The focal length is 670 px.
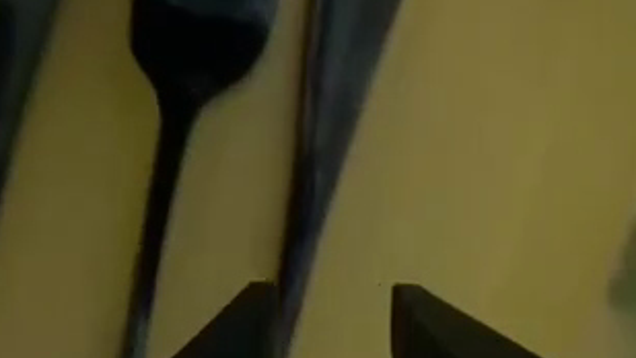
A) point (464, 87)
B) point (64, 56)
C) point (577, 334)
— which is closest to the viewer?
point (64, 56)

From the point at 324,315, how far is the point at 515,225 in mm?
57

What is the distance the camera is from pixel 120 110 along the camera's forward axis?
13.3cm

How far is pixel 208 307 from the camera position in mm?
147

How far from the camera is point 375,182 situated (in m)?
0.158

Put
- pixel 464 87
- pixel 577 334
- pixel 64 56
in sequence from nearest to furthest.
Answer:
1. pixel 64 56
2. pixel 464 87
3. pixel 577 334

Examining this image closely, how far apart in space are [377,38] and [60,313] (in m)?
0.090

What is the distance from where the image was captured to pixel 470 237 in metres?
0.171

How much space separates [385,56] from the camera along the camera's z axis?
15.3cm

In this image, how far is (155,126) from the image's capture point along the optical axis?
0.446ft

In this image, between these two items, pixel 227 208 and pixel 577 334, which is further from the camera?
pixel 577 334

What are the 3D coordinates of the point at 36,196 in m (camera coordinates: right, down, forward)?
(-0.056, 0.003, 0.129)

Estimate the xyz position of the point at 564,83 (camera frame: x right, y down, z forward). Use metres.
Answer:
(0.063, -0.024, 0.173)

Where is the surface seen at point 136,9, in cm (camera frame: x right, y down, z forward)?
(-3.5, -3.3, 12.8)

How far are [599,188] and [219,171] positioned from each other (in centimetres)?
10.6

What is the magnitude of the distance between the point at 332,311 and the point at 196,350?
0.086m

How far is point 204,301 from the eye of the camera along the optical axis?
0.478ft

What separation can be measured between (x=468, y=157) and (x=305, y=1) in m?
0.056

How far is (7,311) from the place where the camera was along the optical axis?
0.131 meters

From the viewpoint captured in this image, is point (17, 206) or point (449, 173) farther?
point (449, 173)

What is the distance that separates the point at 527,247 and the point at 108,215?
108 mm

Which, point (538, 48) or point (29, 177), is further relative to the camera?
point (538, 48)

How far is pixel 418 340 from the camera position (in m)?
0.088
